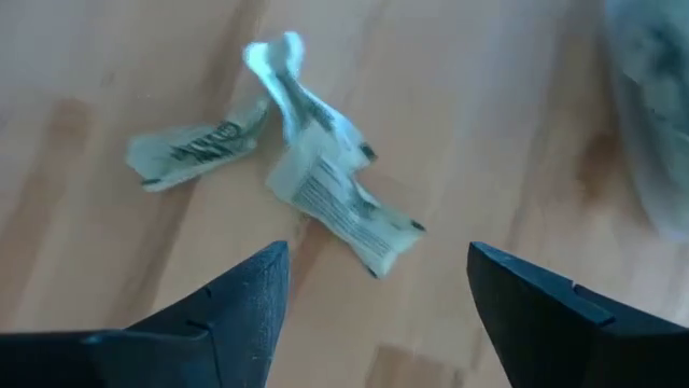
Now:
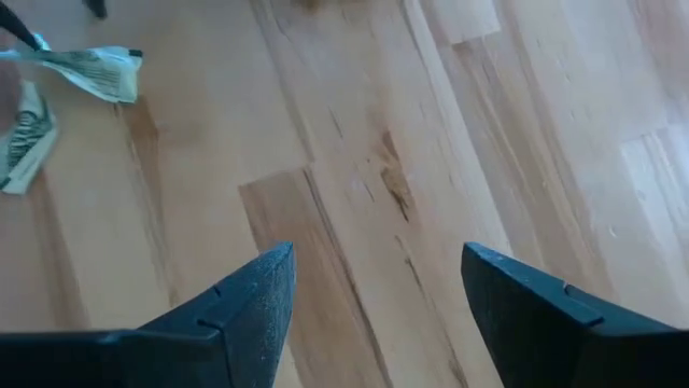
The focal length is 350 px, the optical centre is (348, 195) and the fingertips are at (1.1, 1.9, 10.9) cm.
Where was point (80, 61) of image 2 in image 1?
[311, 117]
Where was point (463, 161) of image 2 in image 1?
out of view
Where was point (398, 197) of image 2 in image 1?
out of view
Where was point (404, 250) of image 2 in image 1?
out of view
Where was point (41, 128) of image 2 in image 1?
[232, 144]
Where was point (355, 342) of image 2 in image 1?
out of view
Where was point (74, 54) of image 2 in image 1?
[314, 108]
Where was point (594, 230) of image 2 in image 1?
out of view
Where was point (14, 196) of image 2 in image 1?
[150, 194]
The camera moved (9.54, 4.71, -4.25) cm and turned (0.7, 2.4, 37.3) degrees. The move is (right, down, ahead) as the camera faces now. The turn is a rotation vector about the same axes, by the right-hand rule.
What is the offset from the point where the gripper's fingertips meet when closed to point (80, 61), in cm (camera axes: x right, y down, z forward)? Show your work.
Match in image 1: (311, 117)
Lens distortion: small
With the camera's turn undone = (311, 117) rotated by (-0.7, -2.4, -37.3) degrees = (259, 164)
Parallax in x = 259 - 80 = 179 px
Pixels from centre = 259 - 348 = -89 px
Depth = (focal length * move right - pixels from centre * move ahead) / parallax = (350 * 9.54 - (-89) * (-4.25)) / 179 = (3339 - 378.25) / 179 = 2960.75 / 179 = 16.5 cm
Right of the camera: about -12.9 cm
Down from the camera: about -6.4 cm
Offset = (right, down, depth) - fingertips = (-12.9, -6.4, 16.5) - (1.1, 1.9, 10.9) = (-14.0, -8.3, 5.6) cm
Is that point where the fingertips would close? no
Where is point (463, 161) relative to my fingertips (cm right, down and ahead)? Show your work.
Match in image 1: out of view, so can't triangulate
Estimated depth: about 19.9 cm
Right of the camera = (x - centre x) * depth / focal length = (463 - 348) * 19.9 / 350 = 6.5 cm
Down from the camera = (y - centre y) * depth / focal length = (161 - 195) * 19.9 / 350 = -1.9 cm
Offset = (right, down, depth) - fingertips = (6.5, -1.9, 19.9) - (1.1, 1.9, 10.9) = (5.4, -3.8, 9.0) cm
Is that point where the fingertips would close? no
